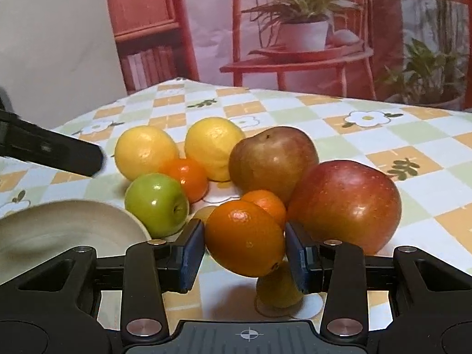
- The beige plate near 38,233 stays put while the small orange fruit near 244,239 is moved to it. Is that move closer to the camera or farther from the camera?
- farther
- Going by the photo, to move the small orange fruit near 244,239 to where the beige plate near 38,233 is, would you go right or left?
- left
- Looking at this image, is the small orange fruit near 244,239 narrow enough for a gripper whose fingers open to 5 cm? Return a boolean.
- true
